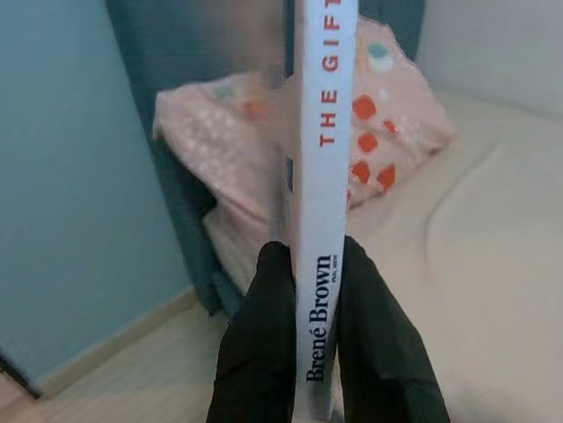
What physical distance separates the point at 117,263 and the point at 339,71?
0.86 metres

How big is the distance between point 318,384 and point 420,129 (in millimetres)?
744

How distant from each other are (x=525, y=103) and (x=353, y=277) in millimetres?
1127

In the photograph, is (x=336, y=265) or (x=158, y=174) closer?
(x=336, y=265)

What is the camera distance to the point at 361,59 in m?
0.71

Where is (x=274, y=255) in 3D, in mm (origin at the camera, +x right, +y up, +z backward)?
(-2, -10, -82)

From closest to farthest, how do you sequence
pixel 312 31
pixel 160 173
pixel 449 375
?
pixel 312 31, pixel 449 375, pixel 160 173

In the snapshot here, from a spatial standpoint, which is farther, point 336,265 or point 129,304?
point 129,304

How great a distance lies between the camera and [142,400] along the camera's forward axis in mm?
847

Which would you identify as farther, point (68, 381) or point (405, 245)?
point (68, 381)

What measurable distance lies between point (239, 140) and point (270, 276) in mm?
523

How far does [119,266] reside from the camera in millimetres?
819

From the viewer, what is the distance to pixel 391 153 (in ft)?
2.27

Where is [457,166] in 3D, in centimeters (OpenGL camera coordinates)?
(38.4, 9.8, -78.5)

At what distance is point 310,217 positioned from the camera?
7.1 cm

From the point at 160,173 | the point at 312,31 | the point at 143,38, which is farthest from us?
the point at 160,173

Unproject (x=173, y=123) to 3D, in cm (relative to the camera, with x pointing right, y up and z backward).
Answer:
(-18.1, 14.2, -58.2)

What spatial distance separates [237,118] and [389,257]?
342 millimetres

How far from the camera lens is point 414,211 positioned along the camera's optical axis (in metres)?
0.68

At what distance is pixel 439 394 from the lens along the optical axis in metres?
0.06

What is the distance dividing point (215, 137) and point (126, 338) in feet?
2.13

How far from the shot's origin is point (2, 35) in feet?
1.62

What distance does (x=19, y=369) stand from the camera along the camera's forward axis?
786 millimetres
